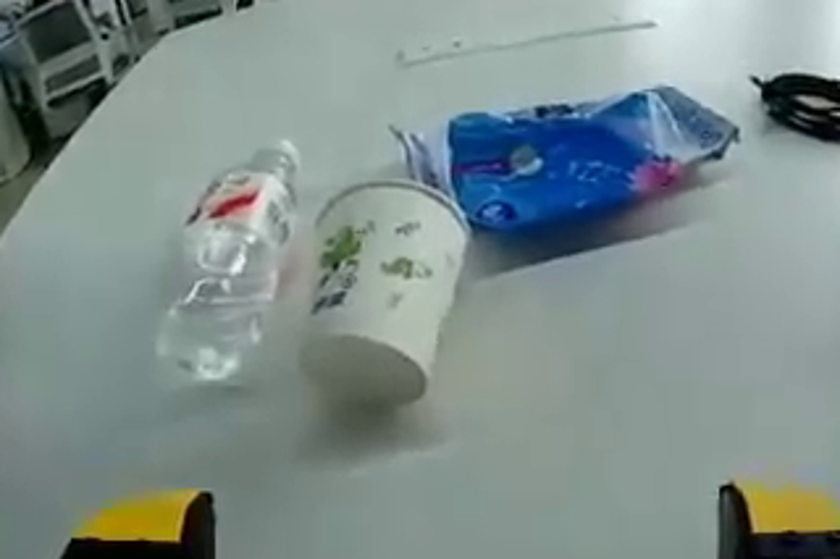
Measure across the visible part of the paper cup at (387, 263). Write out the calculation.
True size ~ 9.8 cm
Edges: (370, 402), (398, 178)
Size in pixels = sqrt((398 - 370)**2 + (402 - 178)**2) = 226 px
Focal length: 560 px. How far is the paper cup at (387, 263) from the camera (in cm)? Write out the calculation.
Distance from the camera = focal length * true size / size in pixels = 560 * 9.8 / 226 = 24.3 cm
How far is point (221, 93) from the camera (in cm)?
58.8
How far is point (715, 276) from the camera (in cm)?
26.4
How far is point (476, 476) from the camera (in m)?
0.20
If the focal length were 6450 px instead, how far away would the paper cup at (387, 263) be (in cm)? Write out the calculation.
Distance from the camera = focal length * true size / size in pixels = 6450 * 9.8 / 226 = 279.7 cm
